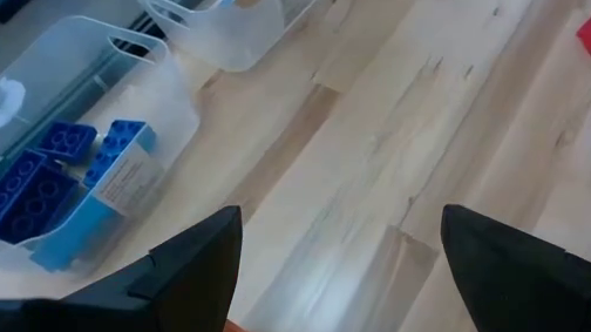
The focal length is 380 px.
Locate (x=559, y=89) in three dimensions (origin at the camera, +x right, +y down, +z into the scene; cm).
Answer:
(21.1, -6.1, 29.3)

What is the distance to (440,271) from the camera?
0.813ft

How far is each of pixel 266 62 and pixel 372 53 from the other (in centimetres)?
10.2

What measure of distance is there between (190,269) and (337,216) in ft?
0.71

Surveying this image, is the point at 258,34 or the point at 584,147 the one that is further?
the point at 258,34

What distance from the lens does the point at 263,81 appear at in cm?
36.3

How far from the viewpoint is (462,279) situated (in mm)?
95

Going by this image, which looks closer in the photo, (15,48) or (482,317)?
(482,317)

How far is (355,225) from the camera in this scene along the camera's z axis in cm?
27.5

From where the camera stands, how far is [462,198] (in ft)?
0.88

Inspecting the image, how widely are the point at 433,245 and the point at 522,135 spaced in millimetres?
113

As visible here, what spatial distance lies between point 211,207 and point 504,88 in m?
0.26

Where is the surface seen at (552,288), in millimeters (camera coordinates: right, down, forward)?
(45, 21, 64)

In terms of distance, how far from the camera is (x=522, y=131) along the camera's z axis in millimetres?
283

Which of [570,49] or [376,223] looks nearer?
[376,223]

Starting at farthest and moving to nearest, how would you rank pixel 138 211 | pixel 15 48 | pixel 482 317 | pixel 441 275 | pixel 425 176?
1. pixel 15 48
2. pixel 138 211
3. pixel 425 176
4. pixel 441 275
5. pixel 482 317

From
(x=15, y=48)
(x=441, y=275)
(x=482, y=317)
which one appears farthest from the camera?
(x=15, y=48)

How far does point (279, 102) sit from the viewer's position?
0.34m

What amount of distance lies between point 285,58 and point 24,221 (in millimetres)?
263

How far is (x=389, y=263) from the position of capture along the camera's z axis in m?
0.26

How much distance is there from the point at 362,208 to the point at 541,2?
0.26 meters

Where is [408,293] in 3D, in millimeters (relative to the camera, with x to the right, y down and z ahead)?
(74, 83, 246)

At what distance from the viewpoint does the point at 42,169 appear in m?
0.32
